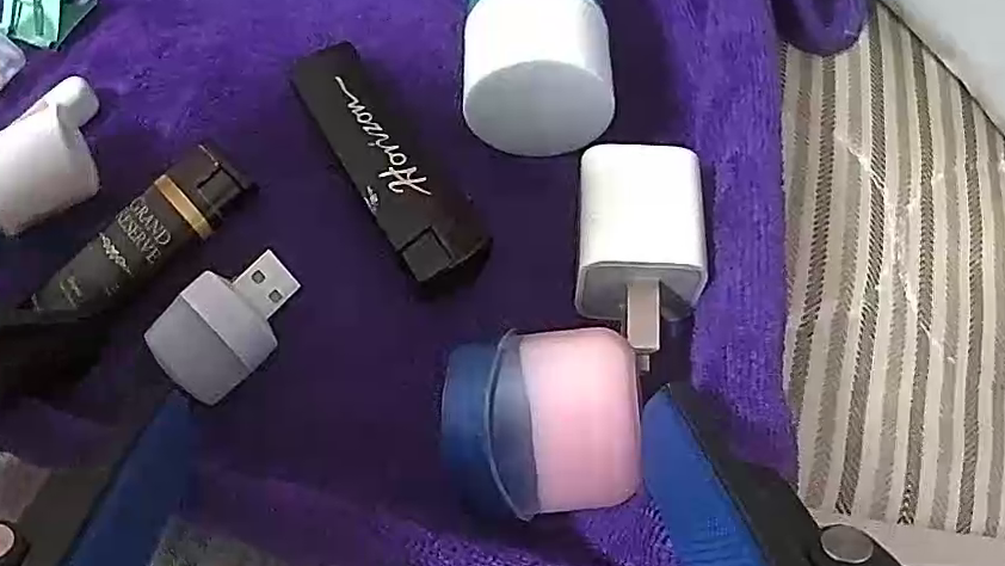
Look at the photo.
Input: Leave the leftmost of the two items and take the other. Which one gets taken, the white plug cube at column 643, row 211 or the white cap at column 34, row 168?
[a] the white cap
[b] the white plug cube
Output: [b]
Input: If the white cap at column 34, row 168 tows the white plug cube at column 643, row 211 behind it, which way is the pair heading in the image, left or right?
[a] right
[b] left
Output: [b]
